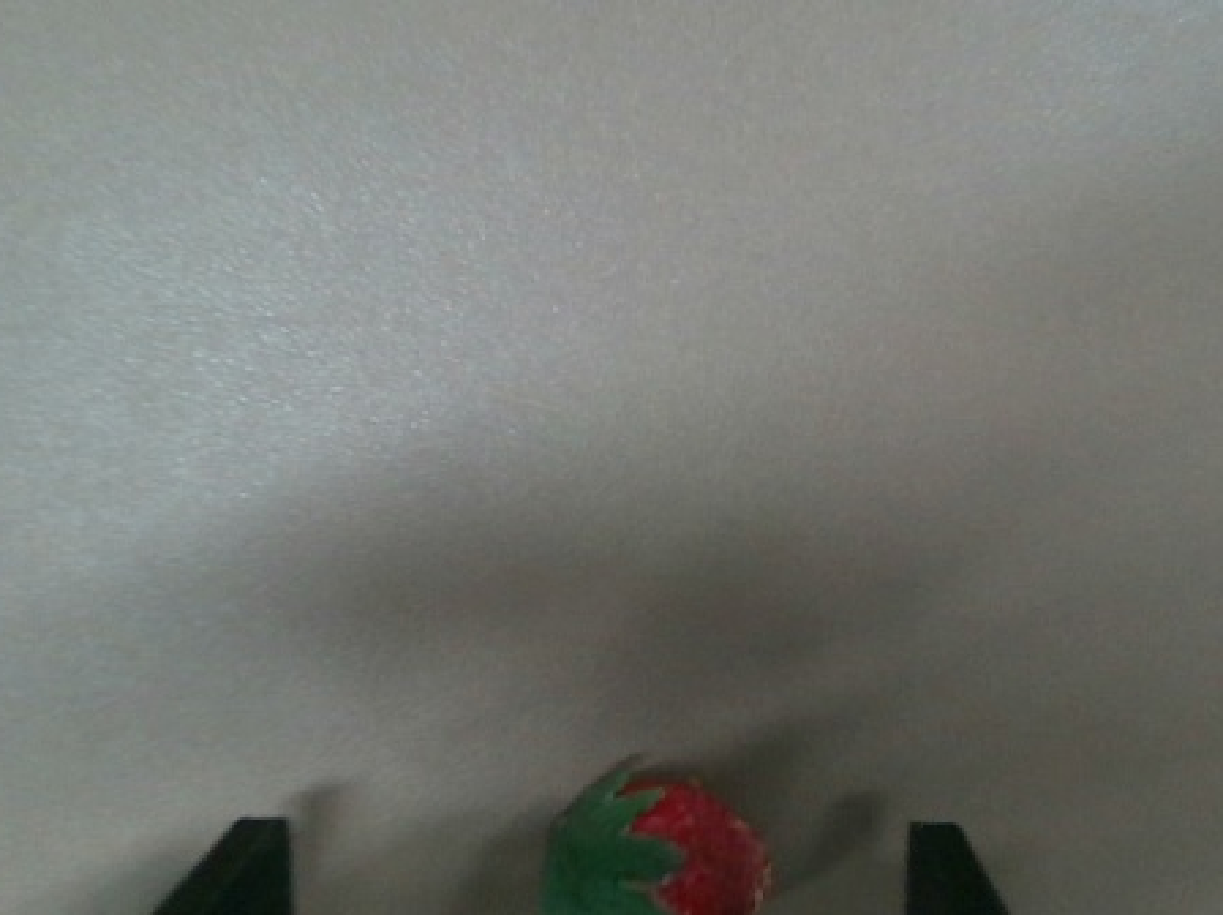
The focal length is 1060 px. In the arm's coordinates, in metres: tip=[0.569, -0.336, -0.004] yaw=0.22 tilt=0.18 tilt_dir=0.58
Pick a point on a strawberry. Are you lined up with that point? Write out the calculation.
Strawberry: at (655, 872)
Where the gripper would land: (601, 846)
Offset right in the picture ≈ 0.005 m
Offset up in the picture ≈ 0.003 m
Picture right, in the arm's axes = (cos(yaw), sin(yaw)) = (cos(0.22), sin(0.22)) = (0.976, 0.218)
Picture up, in the arm's axes = (-sin(yaw), cos(yaw)) = (-0.218, 0.976)
Move = offset right · picture right + offset up · picture up = 0.005 · (0.976, 0.218) + 0.003 · (-0.218, 0.976) = (0.004, 0.004) m
Goal = tip + move = (0.569, -0.336) + (0.004, 0.004) = (0.573, -0.332) m
Distance to move = √(0.004² + 0.004²) = 0.006 m
Lined up (within 0.02 m)? 0.006 < 0.02, so yes
